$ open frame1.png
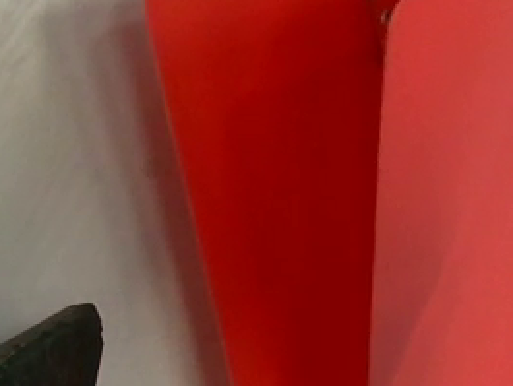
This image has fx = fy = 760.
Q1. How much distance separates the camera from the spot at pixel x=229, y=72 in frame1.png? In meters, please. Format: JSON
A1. {"estimate_m": 0.173}

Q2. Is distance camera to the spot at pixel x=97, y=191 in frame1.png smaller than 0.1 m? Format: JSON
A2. {"estimate": false}

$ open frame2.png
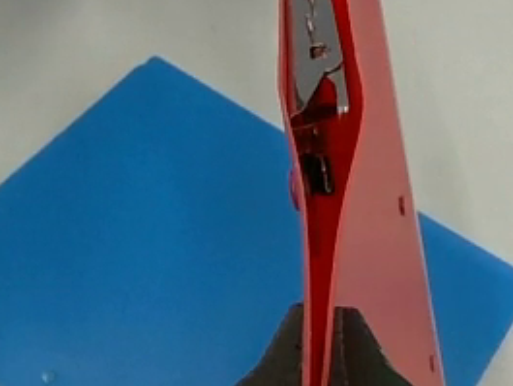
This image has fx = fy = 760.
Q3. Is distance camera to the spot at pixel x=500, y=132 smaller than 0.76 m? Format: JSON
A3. {"estimate": true}

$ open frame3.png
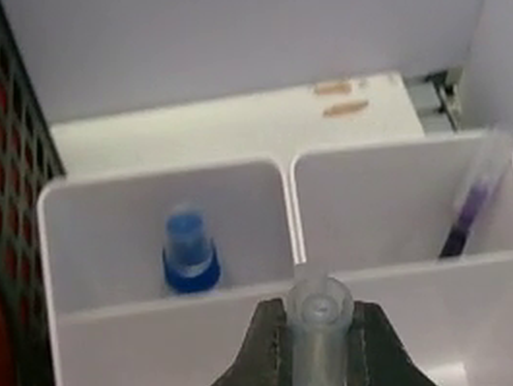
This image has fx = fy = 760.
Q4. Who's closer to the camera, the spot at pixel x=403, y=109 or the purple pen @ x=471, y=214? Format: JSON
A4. {"estimate": "purple pen @ x=471, y=214"}

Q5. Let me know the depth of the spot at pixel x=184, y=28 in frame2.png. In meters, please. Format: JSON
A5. {"estimate_m": 0.577}

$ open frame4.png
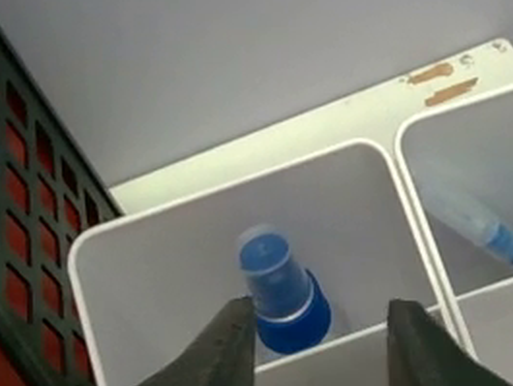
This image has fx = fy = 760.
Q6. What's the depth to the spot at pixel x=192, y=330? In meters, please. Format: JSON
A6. {"estimate_m": 0.244}

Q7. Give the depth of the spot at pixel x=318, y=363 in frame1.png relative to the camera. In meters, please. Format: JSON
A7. {"estimate_m": 0.193}

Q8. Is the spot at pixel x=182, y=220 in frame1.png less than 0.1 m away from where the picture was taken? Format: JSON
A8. {"estimate": false}

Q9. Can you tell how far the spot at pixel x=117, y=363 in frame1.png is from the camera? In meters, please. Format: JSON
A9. {"estimate_m": 0.179}

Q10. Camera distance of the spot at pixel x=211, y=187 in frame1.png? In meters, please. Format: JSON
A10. {"estimate_m": 0.177}

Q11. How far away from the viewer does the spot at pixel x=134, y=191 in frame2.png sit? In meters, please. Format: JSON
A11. {"estimate_m": 0.500}

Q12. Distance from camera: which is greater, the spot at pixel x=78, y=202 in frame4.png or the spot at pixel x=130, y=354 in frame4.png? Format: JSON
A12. {"estimate": "spot at pixel x=78, y=202 in frame4.png"}

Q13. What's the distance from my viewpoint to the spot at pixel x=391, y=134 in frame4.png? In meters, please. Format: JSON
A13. {"estimate_m": 0.396}

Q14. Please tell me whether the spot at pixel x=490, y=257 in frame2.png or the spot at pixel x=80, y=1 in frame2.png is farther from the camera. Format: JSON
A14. {"estimate": "spot at pixel x=80, y=1 in frame2.png"}

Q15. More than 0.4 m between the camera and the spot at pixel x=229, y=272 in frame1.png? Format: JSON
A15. {"estimate": false}

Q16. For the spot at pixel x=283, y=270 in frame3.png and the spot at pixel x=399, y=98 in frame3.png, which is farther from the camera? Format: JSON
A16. {"estimate": "spot at pixel x=399, y=98 in frame3.png"}

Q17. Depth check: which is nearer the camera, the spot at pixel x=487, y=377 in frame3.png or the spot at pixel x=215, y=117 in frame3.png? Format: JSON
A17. {"estimate": "spot at pixel x=487, y=377 in frame3.png"}

